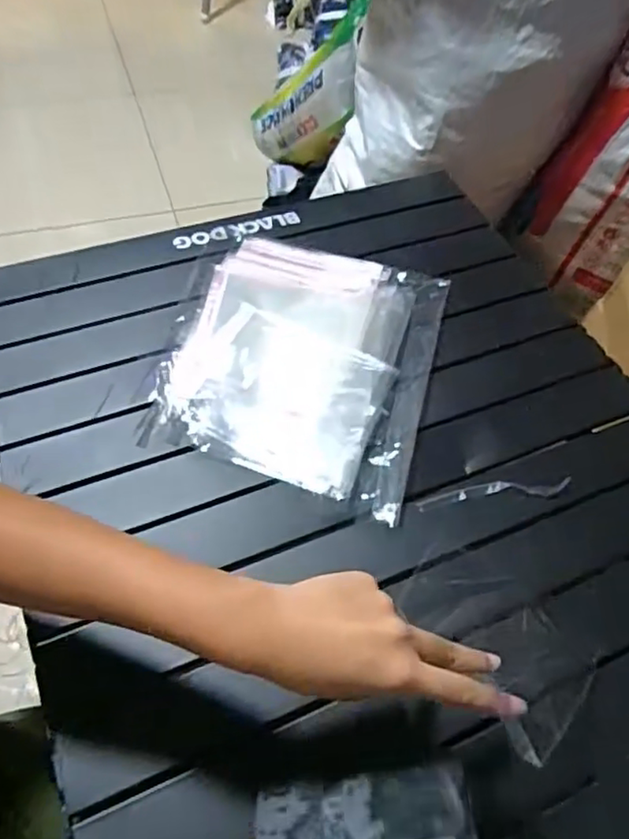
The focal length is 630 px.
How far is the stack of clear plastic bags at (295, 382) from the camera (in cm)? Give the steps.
Edge pixels: (160, 362), (419, 428)
Real size ≈ 26.1 cm
Size in pixels = √((419 − 160)² + (428 − 362)²) = 267 px
Distance from the camera = focal length × real size ÷ size in pixels = 630 × 26.1 ÷ 267 = 61.6 cm
